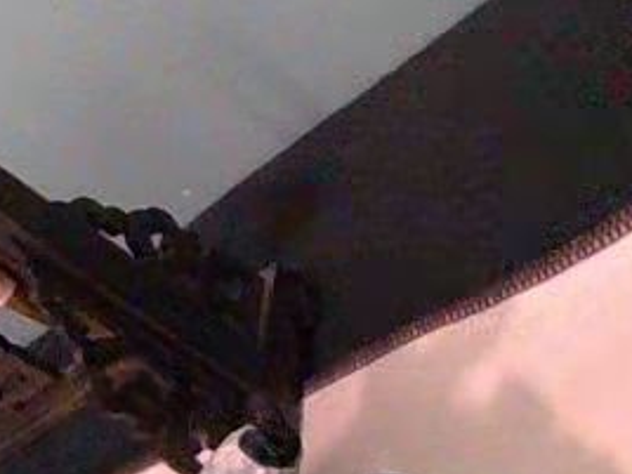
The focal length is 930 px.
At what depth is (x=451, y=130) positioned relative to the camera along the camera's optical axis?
333 millimetres

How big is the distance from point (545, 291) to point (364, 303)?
80 millimetres

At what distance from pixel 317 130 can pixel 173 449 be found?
0.652ft

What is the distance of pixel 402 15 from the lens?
1.252 ft

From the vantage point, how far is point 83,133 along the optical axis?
1.457ft

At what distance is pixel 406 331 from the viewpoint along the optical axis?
27.8 cm

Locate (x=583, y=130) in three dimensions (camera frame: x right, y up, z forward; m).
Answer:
(0.076, 0.031, 0.278)

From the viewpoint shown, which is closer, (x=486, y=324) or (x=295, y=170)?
(x=486, y=324)

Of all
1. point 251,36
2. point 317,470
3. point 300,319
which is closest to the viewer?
point 317,470

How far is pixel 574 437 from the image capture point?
214mm

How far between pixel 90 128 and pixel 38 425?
17.3cm

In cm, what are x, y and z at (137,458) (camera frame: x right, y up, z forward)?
(-7.0, -8.7, 35.9)

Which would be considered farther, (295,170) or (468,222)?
(295,170)

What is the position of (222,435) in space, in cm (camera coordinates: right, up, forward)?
(-2.8, -5.8, 27.1)

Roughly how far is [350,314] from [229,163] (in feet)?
0.515

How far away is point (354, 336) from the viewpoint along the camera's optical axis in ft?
1.000

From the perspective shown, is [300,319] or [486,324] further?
[300,319]

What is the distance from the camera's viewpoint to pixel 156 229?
0.297 meters

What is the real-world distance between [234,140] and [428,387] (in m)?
0.211

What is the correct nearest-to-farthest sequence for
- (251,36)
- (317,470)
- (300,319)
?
(317,470)
(300,319)
(251,36)

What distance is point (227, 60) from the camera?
40.5 centimetres

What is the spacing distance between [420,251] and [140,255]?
0.296 feet

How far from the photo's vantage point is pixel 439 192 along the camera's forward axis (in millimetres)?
317
